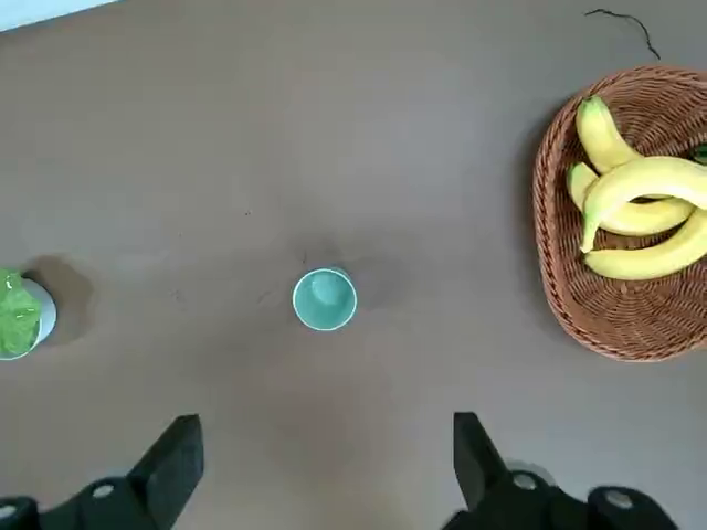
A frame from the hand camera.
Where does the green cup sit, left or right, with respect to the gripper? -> left
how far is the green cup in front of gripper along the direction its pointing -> 43.6 cm
